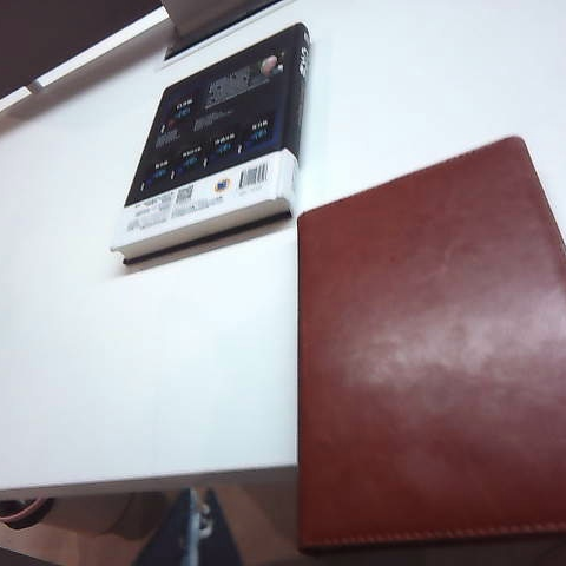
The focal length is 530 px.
(1) Distance the end effector must still advance to draw even with the black book seen at 219,149, in centimetres? Number only.
Solution: 40.9
